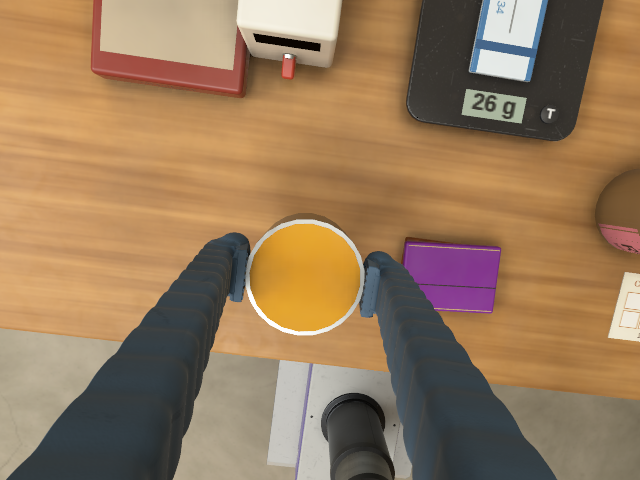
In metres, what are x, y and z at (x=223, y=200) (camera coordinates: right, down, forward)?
(-0.099, -0.041, 0.394)

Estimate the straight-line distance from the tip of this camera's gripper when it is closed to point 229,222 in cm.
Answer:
13.4

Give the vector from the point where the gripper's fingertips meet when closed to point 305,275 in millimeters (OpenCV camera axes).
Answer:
(1, 0, -22)

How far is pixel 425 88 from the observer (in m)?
0.365

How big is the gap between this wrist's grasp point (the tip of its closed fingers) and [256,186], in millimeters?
133

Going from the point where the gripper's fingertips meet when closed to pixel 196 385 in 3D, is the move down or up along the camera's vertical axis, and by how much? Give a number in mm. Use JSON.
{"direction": "down", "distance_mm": 26}

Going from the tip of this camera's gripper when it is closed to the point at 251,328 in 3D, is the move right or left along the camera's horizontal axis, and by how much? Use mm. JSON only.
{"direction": "left", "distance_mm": 63}

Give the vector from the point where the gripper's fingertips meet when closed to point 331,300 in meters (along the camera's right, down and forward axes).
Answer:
(0.020, 0.019, -0.018)

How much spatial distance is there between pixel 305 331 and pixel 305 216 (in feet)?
0.289

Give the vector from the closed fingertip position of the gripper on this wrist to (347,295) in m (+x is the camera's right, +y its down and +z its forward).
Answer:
(0.032, 0.015, -0.018)

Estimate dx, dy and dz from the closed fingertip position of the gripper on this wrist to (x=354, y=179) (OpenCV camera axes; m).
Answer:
(0.047, -0.089, 0.093)

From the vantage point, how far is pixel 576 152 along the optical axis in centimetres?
39.6

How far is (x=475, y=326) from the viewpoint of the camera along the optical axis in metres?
0.423

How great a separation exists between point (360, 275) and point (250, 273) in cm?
8.1

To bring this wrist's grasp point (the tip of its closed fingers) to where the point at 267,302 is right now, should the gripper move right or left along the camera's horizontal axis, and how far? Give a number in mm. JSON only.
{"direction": "left", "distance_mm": 27}

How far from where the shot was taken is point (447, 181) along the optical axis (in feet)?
1.303

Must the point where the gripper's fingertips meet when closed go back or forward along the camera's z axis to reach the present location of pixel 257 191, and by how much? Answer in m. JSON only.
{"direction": "forward", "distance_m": 0.092}

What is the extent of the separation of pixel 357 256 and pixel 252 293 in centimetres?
8.2

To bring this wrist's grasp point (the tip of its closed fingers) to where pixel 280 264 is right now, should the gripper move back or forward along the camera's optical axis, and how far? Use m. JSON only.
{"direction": "back", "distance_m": 0.023}

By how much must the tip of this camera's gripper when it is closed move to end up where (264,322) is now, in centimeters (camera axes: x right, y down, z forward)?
(-4.9, 6.3, 11.3)
